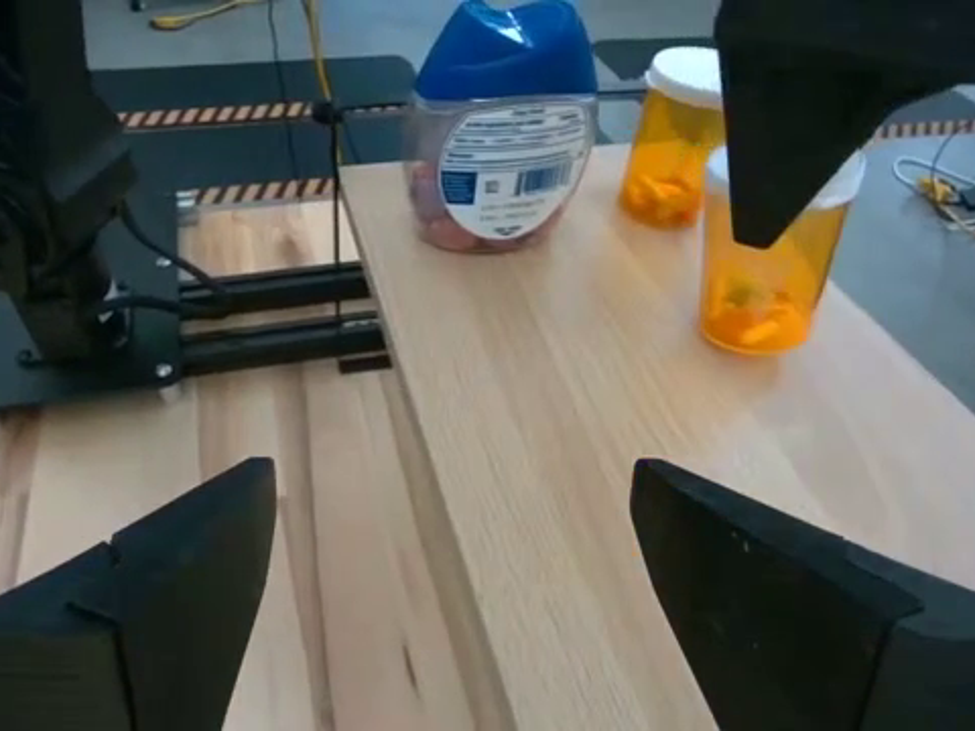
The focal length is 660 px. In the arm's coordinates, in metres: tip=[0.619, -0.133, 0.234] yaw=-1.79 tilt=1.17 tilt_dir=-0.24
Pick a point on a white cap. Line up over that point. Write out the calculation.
White cap: at (681, 78)
Going straight down, the gripper lands at: (432, 680)
Offset right in the image ~ 0.104 m
Offset up in the image ~ 0.206 m
Image right, in the arm's axes = (cos(yaw), sin(yaw)) = (cos(-1.79), sin(-1.79)) = (-0.217, -0.976)
Image up, in the arm's axes = (-sin(yaw), cos(yaw)) = (0.976, -0.217)
Move = offset right * image right + offset up * image up = 0.104 * (-0.217, -0.976) + 0.206 * (0.976, -0.217) = (0.178, -0.146) m
New position = tip + move = (0.619, -0.133) + (0.178, -0.146) = (0.797, -0.279) m
Distance to move = sqrt(0.178**2 + (-0.146)**2) = 0.230 m
Already lined up (within 0.02 m)? 0.230 >= 0.02, so no
